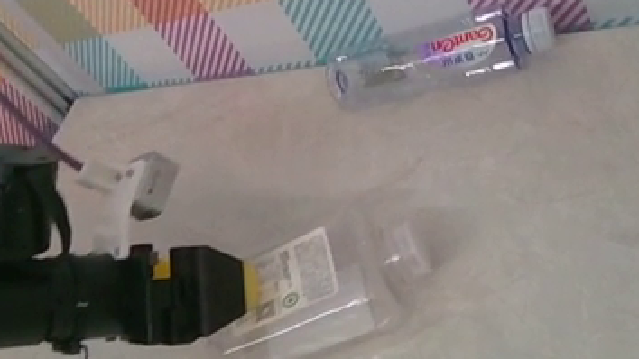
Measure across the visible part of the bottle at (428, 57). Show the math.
Physical size: about 18.5 cm
Edges: (328, 82), (553, 28)
Apparent size = sqrt((553 - 328)^2 + (82 - 28)^2) = 231 px
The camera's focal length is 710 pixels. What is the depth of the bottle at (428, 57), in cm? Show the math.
Distance = focal length * physical size / apparent size = 710 * 18.5 / 231 = 56.9 cm
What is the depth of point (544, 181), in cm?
49.5
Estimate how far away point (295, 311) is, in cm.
49.3
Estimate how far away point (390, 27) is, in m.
0.660
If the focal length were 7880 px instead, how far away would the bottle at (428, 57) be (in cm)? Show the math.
Distance = focal length * physical size / apparent size = 7880 * 18.5 / 231 = 631.1 cm
